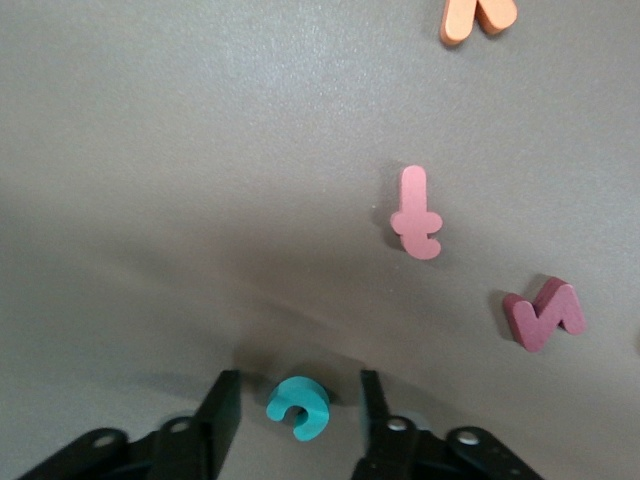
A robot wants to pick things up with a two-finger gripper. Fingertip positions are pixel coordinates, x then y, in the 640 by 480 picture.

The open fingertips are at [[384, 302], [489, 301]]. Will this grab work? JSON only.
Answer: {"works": false, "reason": "misses"}

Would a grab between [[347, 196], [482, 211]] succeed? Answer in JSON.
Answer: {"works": true}

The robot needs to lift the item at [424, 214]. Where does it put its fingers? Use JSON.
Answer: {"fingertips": [[357, 212], [468, 209]]}

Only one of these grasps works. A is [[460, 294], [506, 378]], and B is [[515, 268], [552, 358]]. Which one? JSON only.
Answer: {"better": "B", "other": "misses"}

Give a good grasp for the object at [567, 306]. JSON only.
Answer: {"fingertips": [[482, 336], [602, 288]]}

